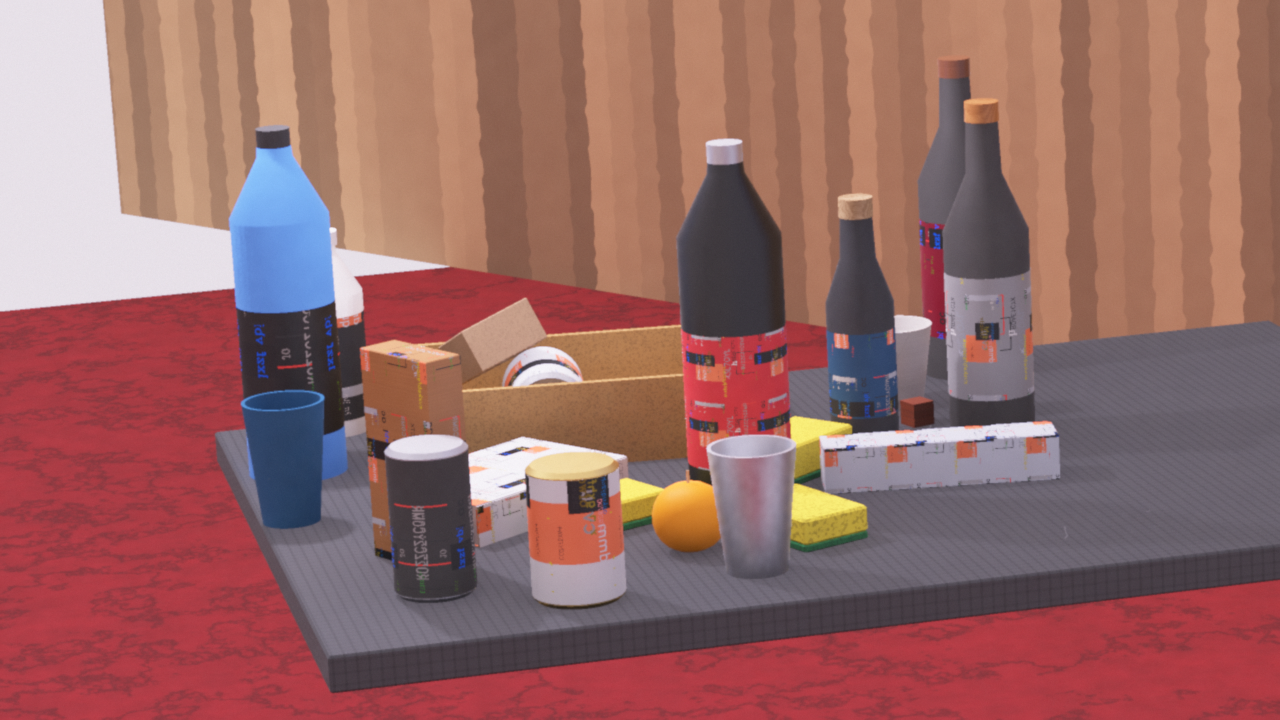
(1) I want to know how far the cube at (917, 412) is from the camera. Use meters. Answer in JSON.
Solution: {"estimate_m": 3.60}
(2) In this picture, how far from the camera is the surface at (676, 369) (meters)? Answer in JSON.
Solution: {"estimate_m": 3.73}
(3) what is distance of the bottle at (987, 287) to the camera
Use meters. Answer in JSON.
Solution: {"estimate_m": 3.50}
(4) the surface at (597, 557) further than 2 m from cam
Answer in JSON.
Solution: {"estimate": true}
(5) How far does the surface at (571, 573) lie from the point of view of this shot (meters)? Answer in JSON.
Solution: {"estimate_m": 3.10}
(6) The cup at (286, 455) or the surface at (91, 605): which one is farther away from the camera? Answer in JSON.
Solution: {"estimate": "surface at (91, 605)"}
